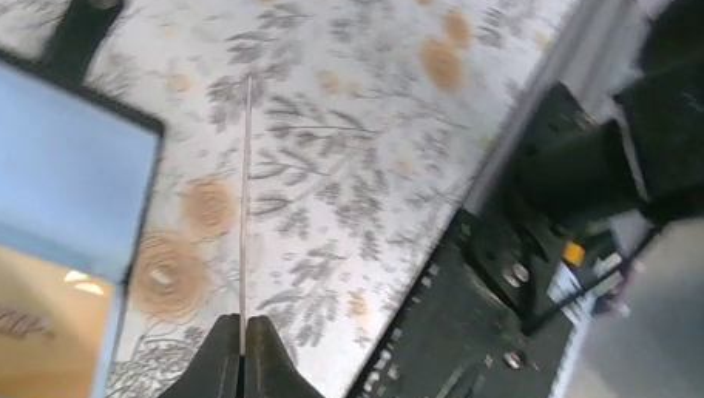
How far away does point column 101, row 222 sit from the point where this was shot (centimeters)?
26.2

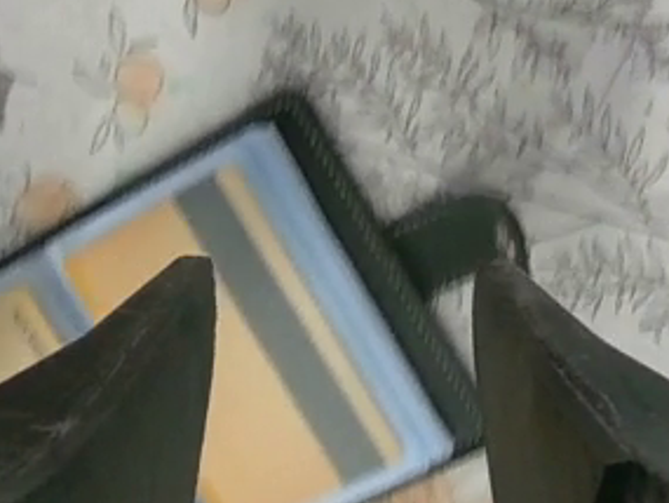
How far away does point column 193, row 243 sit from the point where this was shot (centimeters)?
25.2

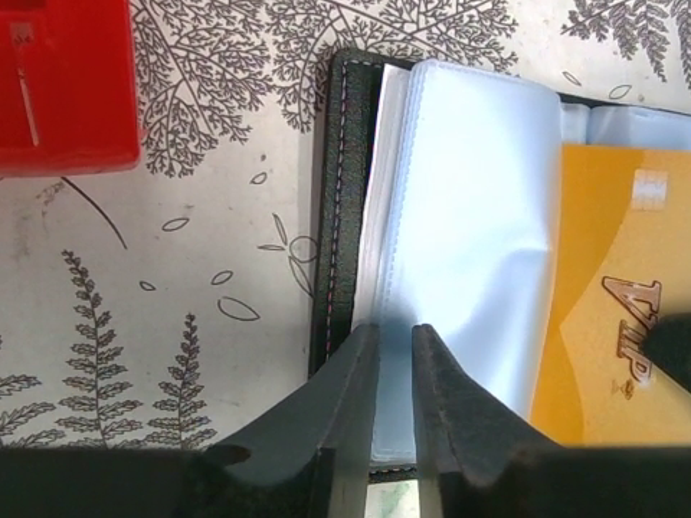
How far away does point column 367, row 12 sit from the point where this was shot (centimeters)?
15.4

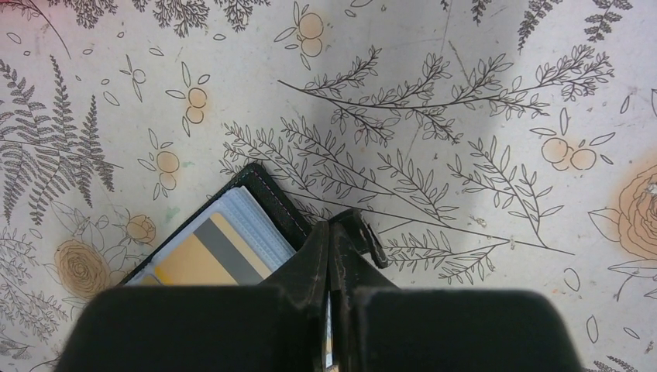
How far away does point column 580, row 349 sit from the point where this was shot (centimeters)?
14.2

